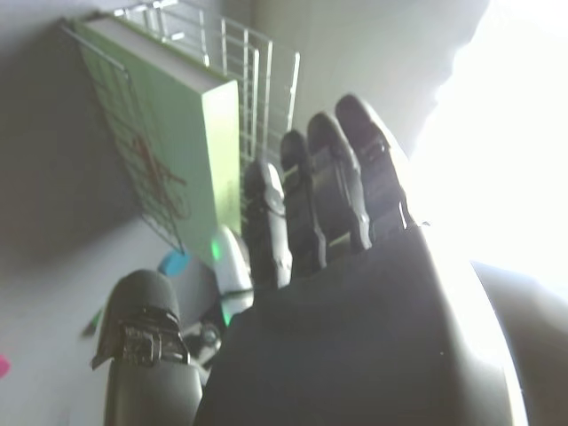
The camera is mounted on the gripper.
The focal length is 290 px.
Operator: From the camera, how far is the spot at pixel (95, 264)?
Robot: roughly 0.382 m
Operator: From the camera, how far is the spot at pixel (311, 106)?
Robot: roughly 0.431 m
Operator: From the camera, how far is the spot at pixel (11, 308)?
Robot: roughly 0.311 m
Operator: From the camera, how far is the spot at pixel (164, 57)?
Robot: roughly 0.191 m
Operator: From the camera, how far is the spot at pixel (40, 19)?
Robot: roughly 0.204 m
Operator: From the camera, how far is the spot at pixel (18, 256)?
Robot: roughly 0.286 m
